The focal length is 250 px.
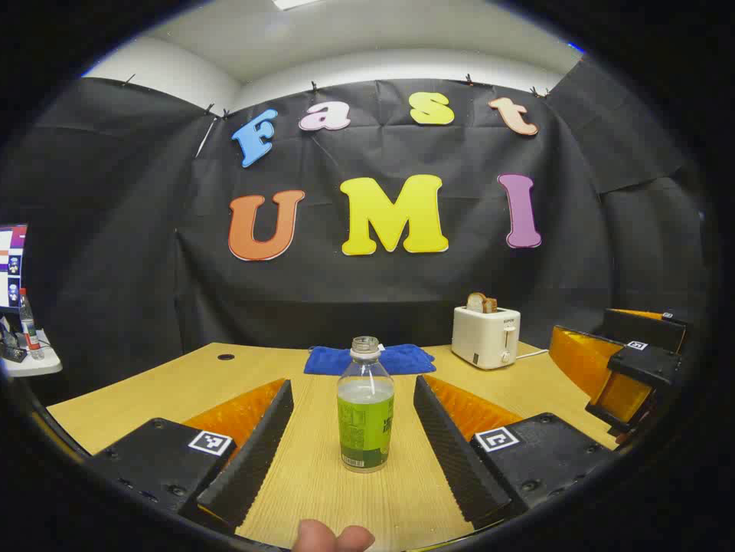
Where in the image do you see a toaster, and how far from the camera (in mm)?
(486,335), 507 mm

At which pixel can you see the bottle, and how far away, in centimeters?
[366,405], 18.7 centimeters

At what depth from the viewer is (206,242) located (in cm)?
72.2

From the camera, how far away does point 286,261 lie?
72.3cm

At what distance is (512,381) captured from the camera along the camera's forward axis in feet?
1.39

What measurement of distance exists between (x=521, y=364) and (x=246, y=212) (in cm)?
100.5

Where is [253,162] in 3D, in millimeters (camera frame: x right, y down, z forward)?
(-447, -521, 788)

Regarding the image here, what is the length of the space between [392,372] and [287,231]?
56.8cm

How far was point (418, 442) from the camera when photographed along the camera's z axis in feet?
0.86

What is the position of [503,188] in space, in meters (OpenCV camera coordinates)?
(0.492, -0.354, 0.714)

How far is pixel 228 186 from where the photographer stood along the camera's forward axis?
76.8 cm

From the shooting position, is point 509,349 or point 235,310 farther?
point 235,310

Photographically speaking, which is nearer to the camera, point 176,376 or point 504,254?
point 176,376

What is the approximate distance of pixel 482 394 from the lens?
393 millimetres

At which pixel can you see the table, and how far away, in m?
[167, 392], 0.307 m

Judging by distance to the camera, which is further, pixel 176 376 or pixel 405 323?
pixel 405 323

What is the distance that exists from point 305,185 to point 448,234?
1.654 feet

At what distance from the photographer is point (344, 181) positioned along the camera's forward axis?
73.6 centimetres

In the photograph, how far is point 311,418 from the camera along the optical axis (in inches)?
13.03

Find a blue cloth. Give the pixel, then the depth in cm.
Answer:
(407,360), 59.0 cm

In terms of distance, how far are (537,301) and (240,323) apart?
1.03 metres
